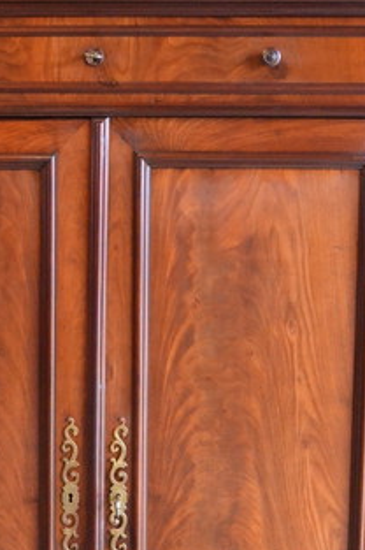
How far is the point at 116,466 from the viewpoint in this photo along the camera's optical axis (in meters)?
2.06

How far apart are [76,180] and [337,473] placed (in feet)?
2.22

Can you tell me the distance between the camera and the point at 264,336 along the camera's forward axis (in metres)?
2.07

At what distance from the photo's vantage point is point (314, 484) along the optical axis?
2.09 meters

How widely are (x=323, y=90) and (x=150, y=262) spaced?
1.31 ft

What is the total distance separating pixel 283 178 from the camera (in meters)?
2.07

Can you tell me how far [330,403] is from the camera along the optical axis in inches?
82.3

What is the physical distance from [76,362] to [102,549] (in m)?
0.33

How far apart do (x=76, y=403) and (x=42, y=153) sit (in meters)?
0.42

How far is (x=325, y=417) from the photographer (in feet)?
6.85

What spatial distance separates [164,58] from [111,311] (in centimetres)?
42

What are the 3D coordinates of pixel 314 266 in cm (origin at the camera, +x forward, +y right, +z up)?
(208, 22, 1)

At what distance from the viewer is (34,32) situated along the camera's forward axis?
6.65 feet

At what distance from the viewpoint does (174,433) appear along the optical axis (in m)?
2.07

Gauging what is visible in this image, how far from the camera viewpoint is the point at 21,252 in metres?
2.05

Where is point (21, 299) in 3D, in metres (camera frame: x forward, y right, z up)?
(2.05, -0.27, -0.04)

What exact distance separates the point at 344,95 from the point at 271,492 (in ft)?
2.22

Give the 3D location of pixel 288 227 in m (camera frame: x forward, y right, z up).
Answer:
(2.07, 0.18, 0.08)
